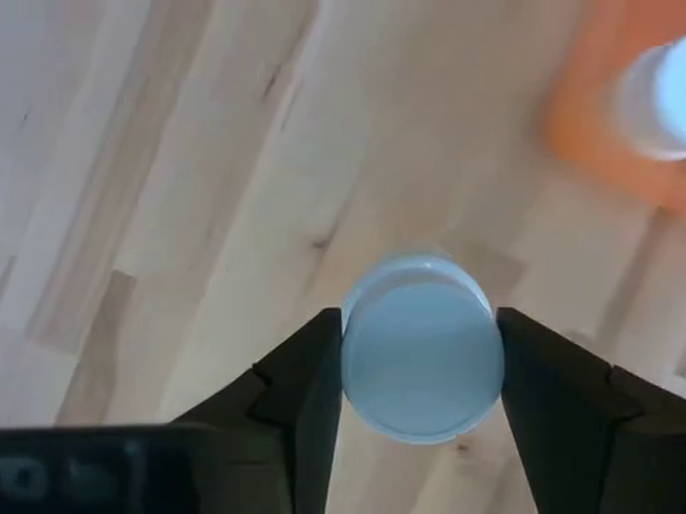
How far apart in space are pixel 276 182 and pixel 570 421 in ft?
0.570

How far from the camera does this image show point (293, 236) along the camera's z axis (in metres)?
0.220

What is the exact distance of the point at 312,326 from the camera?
0.314 ft

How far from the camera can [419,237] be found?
0.702 feet

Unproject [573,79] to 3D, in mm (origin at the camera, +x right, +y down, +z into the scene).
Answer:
(104, -80, 201)

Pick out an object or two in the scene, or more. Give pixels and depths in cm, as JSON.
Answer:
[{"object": "smooth white cylindrical pill bottle", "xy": [419, 361], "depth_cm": 9.5}]

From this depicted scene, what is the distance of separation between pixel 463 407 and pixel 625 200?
0.527 ft

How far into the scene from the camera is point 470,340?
0.094 m

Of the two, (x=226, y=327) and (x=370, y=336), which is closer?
(x=370, y=336)

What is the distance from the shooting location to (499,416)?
0.715 ft

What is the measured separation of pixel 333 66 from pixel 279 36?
0.028 meters

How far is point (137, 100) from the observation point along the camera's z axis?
22.0cm

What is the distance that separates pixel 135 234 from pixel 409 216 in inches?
5.05

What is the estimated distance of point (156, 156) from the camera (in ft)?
0.728

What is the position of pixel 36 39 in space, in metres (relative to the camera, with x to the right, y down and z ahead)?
(-0.138, -0.099, 0.222)

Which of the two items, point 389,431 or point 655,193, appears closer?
point 389,431

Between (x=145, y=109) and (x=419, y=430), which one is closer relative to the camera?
(x=419, y=430)

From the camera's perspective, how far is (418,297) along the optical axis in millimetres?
94
